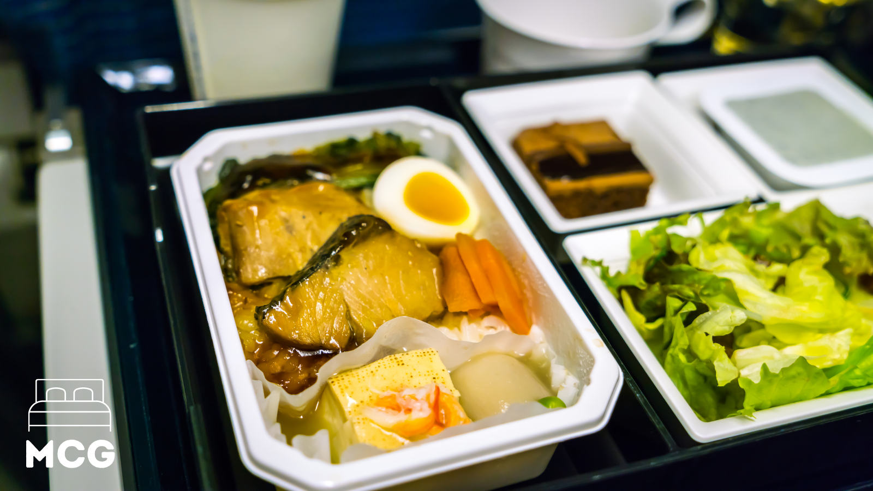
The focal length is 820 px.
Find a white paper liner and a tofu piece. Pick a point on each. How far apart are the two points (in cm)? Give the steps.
White paper liner: at (401, 343), depth: about 28.6 cm
Tofu piece: at (383, 381), depth: about 26.6 cm
Difference in the image plane: about 1.1 cm
Depth difference = 28.6 - 26.6 = 2.0 cm
Straight-line distance = sqrt(difference in the image plane^2 + depth difference^2) = sqrt(1.1^2 + 2.0^2) = 2.3 cm
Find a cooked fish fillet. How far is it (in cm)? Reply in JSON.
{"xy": [360, 285], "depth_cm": 28.9}
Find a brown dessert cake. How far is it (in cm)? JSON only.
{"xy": [584, 168], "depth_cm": 38.3}
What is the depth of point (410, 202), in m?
0.330
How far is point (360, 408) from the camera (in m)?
0.257
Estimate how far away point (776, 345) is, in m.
0.305
